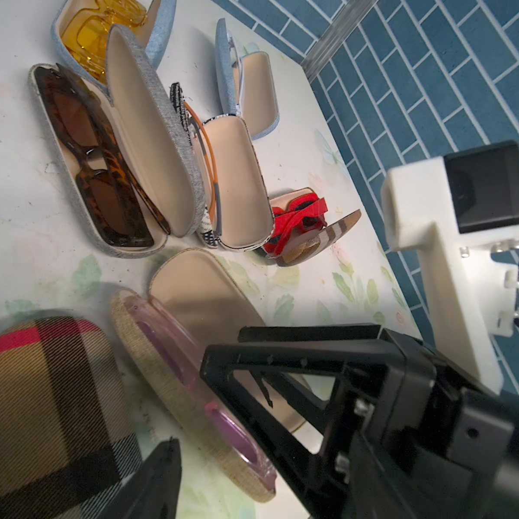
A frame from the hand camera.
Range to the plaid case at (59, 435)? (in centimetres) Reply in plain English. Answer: Close to 13.9 centimetres.
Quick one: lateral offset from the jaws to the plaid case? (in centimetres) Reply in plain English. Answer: About 9.9 centimetres to the left, I think.
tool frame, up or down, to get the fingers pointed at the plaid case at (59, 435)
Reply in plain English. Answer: You'd move down.
